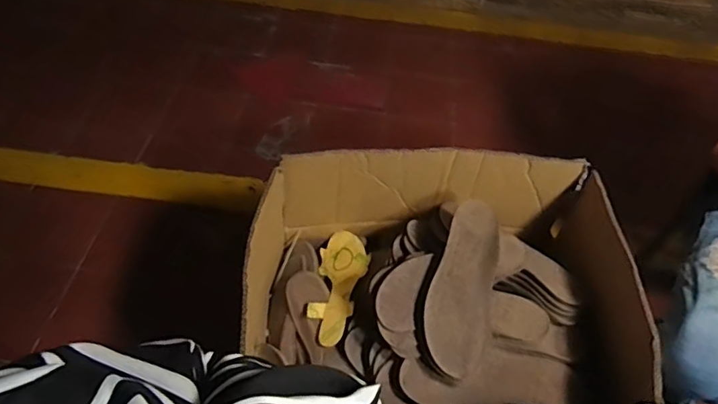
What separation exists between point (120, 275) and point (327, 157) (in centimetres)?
65.4

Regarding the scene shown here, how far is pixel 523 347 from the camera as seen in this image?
0.74 metres

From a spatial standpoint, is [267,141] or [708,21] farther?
[708,21]

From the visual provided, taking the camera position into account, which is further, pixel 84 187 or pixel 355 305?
pixel 84 187

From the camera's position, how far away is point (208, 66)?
1598 mm

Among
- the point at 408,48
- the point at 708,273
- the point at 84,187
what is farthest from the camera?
the point at 408,48

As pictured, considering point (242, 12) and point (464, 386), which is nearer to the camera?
point (464, 386)

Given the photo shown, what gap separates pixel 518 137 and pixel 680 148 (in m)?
0.65

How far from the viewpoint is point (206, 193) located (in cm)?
130.3

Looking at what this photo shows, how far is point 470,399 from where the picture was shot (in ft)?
2.29

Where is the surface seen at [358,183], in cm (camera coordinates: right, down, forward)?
(0.0, -3.3, 85.5)

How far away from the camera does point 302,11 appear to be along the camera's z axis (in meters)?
1.87

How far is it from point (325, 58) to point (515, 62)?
2.149ft

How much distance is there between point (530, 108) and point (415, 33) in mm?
482

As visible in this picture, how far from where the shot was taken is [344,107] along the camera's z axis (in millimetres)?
1520

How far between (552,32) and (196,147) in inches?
55.19

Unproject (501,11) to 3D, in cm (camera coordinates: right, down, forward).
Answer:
(54.2, -73.0, 190.7)

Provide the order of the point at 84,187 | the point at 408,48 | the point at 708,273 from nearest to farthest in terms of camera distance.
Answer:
1. the point at 708,273
2. the point at 84,187
3. the point at 408,48

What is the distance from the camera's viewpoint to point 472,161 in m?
0.83

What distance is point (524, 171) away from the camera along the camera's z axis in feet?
2.72

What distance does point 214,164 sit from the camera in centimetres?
135.0

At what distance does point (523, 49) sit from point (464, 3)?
0.31 metres

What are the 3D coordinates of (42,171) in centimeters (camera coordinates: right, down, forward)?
(-78.4, -8.0, 127.8)
